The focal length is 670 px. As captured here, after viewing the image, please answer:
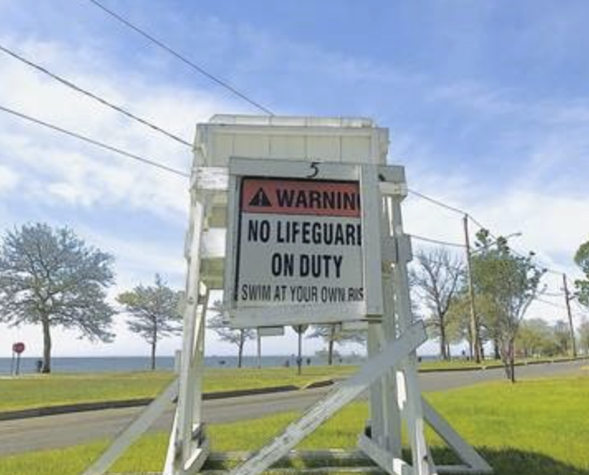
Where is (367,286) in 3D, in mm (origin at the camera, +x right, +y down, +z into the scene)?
(479, 322, 4375)

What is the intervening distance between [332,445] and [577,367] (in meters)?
38.3

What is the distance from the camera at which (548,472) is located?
546 cm

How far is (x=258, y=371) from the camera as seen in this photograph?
42500mm

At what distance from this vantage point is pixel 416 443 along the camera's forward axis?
161 inches

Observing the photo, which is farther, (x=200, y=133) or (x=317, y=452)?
(x=317, y=452)

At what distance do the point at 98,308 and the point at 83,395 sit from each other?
84.7ft

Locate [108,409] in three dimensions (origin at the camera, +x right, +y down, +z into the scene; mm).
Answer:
(-4835, 4468, 17406)

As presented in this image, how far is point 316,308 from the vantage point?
14.2ft

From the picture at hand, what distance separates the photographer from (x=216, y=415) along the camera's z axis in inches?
563

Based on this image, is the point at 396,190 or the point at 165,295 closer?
the point at 396,190

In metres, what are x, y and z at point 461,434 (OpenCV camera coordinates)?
(2.09, 2.46, 8.38)

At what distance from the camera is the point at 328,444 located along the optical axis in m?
7.87

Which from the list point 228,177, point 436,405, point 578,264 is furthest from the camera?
point 578,264

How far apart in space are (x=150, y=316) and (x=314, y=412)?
56.9 metres

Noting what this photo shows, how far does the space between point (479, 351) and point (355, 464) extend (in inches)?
1889

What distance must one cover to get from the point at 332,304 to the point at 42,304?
4225cm

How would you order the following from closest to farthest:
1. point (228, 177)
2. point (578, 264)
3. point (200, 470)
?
point (228, 177)
point (200, 470)
point (578, 264)

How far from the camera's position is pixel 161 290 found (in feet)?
196

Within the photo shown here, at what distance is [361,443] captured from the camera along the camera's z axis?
5859 millimetres

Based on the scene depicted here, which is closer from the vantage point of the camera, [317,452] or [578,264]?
[317,452]

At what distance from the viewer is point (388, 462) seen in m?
5.05

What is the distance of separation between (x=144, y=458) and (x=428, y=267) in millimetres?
54380
